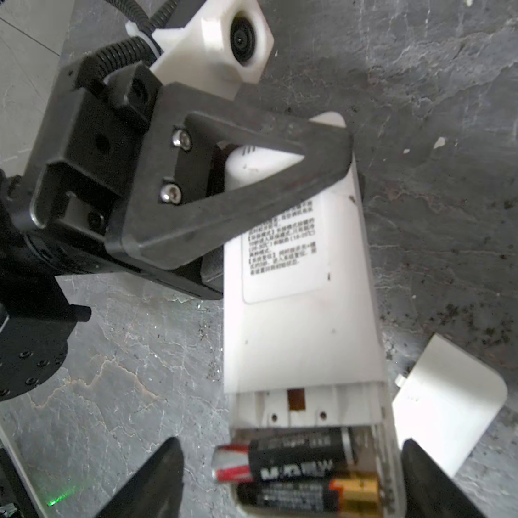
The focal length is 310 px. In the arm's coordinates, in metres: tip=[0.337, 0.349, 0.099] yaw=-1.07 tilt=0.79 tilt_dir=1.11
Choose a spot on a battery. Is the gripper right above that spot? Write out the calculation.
Battery: pixel (308, 454)
Going straight down, the gripper lands at: (288, 452)
Offset right in the image ≈ 0.011 m
Offset up in the image ≈ 0.003 m
Image right, in the arm's axes = (cos(yaw), sin(yaw)) = (cos(-1.07), sin(-1.07)) = (0.480, -0.877)
Image up, in the arm's axes = (-sin(yaw), cos(yaw)) = (0.877, 0.480)
Move = offset right · image right + offset up · image up = 0.011 · (0.480, -0.877) + 0.003 · (0.877, 0.480) = (0.008, -0.008) m
New position = tip + move = (0.337, 0.349) + (0.008, -0.008) = (0.345, 0.341) m
Length of the move = √(0.008² + (-0.008)²) = 0.011 m
Lined up (within 0.02 m)? 0.011 < 0.02, so yes
